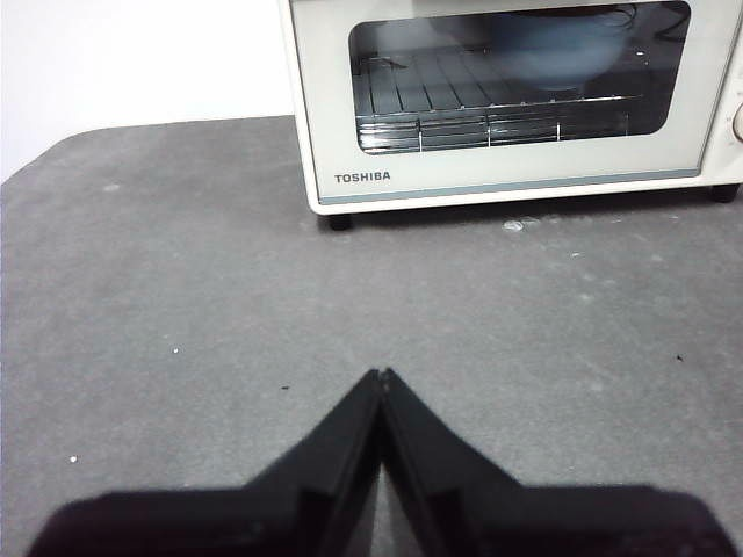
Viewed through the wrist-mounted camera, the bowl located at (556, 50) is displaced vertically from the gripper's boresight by 9 centimetres up.
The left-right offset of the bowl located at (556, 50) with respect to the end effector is 12 centimetres to the right.
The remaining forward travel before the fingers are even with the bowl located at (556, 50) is 28 centimetres.
